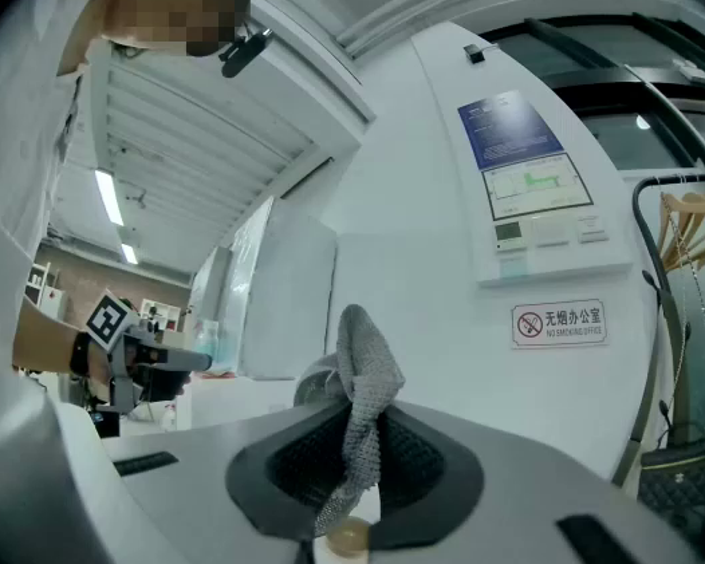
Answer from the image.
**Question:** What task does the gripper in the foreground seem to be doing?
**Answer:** holding a grey cloth

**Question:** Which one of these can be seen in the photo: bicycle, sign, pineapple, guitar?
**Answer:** sign

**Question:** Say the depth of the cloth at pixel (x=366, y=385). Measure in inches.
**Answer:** 3.7 inches.

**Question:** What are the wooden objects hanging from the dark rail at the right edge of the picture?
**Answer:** hangers

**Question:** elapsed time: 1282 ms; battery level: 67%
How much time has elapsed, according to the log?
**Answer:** 1282 ms

